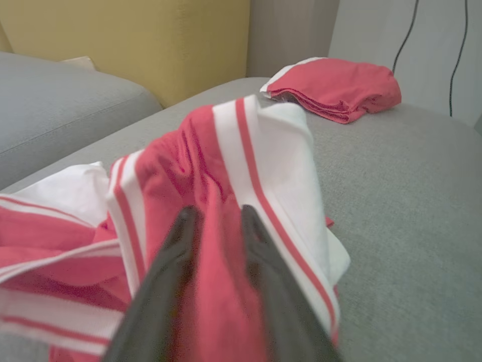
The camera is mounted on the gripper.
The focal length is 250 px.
What size is the garment near <343, 88> along its longest edge?
[A] 203 mm
[B] 369 mm
A
Please tell me the depth of the garment near <343, 88> as seen from the camera.
[A] 170 mm
[B] 356 mm
[C] 748 mm
[D] 81 mm
B
